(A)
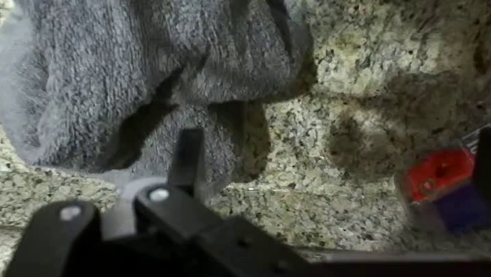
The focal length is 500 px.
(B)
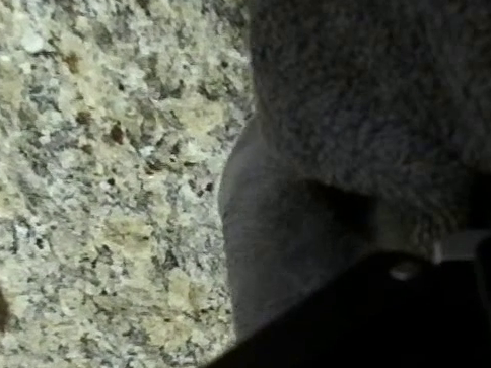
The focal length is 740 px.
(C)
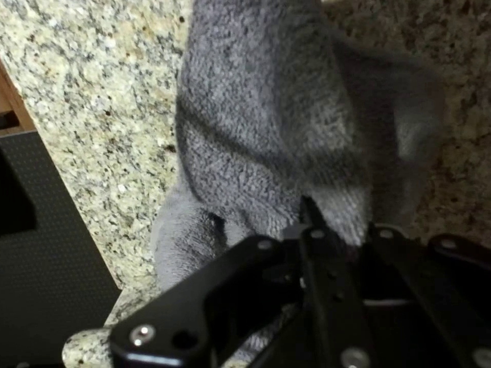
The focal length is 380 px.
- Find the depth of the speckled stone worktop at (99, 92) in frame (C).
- 14.1 inches.
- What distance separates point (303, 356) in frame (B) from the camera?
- 4.0 inches.
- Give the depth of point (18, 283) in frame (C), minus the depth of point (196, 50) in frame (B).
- 58.2 inches.
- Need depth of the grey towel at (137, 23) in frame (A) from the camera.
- 9.6 inches.
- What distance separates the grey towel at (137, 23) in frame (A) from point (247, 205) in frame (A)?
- 11.7 inches.
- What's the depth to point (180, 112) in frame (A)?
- 12.2 inches.
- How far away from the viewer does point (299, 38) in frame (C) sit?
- 5.7 inches.
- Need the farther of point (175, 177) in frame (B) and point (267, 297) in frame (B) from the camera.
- Point (175, 177) in frame (B).
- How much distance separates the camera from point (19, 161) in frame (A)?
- 20.1 inches.
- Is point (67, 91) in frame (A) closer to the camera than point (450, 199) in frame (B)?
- Nope.
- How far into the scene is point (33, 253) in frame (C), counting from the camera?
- 67.0 inches.
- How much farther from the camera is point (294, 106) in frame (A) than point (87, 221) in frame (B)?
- 2.6 inches.
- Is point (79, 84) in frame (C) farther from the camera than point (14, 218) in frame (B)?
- Nope.
